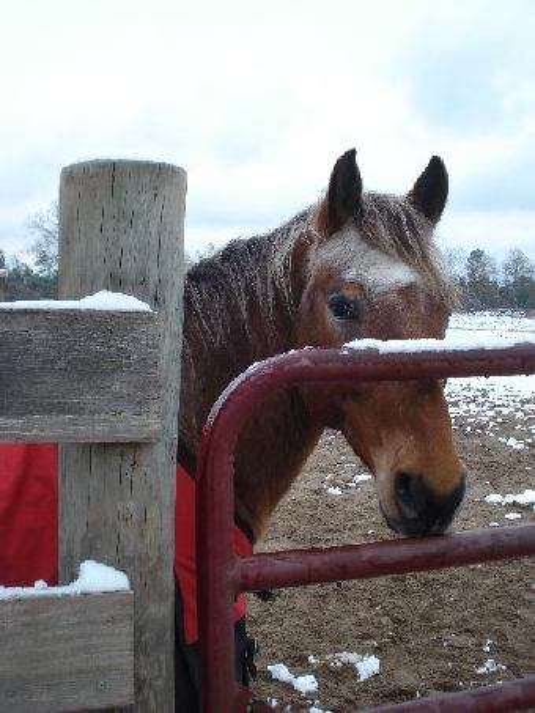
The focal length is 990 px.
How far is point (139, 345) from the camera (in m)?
1.177
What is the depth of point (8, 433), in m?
1.148
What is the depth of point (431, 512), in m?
1.379
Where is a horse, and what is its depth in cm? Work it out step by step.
Position in the image: (298, 310)
Edge pixels: (194, 707), (354, 150)
Apparent size = √((354 - 194)² + (707 - 150)²) = 580 px
True size ≈ 100.0 cm
Depth = focal length × true size / apparent size = 990 × 100.0 / 580 = 170.7 cm
